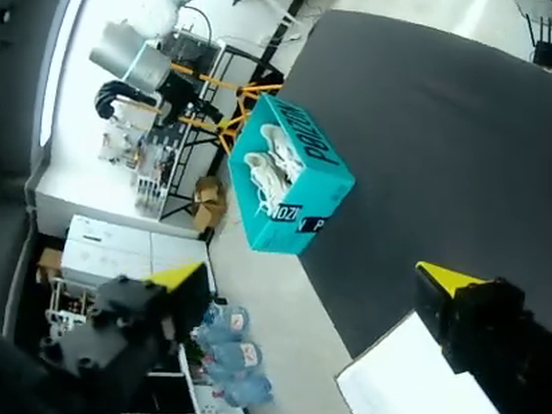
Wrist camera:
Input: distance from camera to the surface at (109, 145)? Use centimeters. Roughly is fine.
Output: 320 centimeters
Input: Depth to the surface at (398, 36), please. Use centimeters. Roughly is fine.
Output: 58 centimeters
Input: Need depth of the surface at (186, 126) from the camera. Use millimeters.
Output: 2923 millimeters
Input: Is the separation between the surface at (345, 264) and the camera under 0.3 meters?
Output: no
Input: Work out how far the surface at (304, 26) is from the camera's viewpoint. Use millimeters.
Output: 2589 millimeters
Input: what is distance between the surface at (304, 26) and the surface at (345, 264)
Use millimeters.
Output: 2851 millimeters
